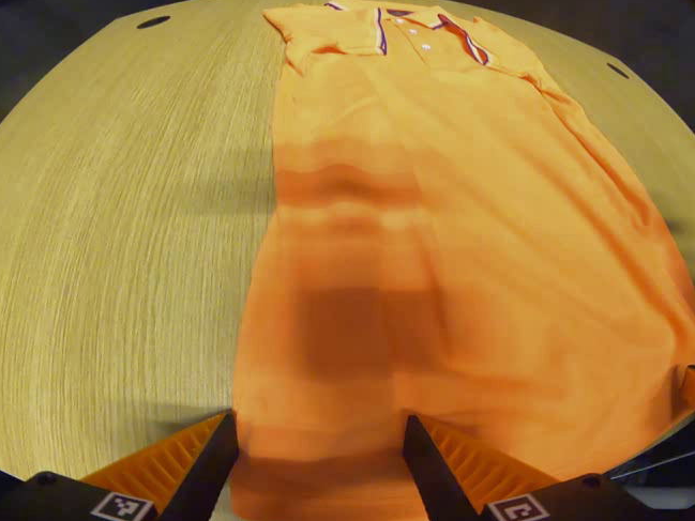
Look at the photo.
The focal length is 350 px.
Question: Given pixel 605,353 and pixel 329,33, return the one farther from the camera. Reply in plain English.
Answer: Pixel 329,33 is deeper.

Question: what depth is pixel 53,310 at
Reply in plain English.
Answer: Pixel 53,310 sits about 5.9 in away.

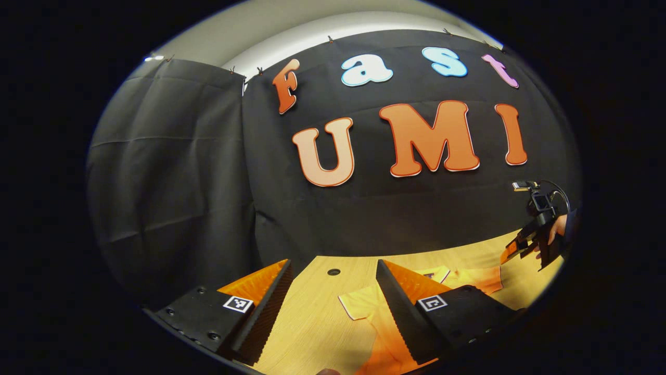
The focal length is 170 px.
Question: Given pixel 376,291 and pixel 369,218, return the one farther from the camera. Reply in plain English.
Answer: Pixel 369,218 is deeper.

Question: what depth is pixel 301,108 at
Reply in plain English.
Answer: Pixel 301,108 sits about 27.0 in away.

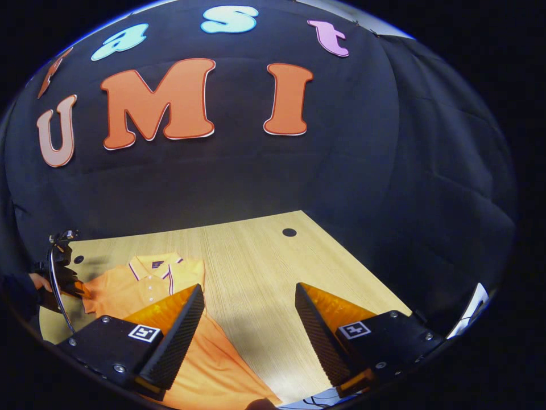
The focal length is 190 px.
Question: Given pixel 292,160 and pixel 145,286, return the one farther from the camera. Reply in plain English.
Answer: Pixel 292,160 is deeper.

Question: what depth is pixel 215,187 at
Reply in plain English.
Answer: Pixel 215,187 sits about 22.8 in away.

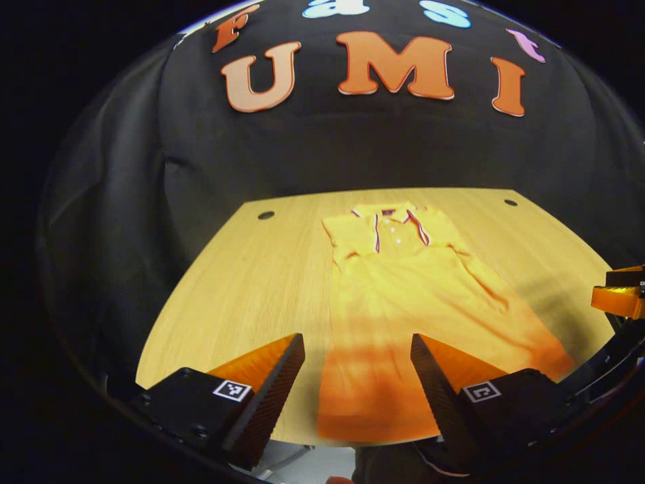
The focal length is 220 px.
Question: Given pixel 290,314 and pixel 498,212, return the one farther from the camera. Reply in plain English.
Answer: Pixel 498,212 is deeper.

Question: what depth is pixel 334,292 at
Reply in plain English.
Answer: Pixel 334,292 sits about 12.5 in away.

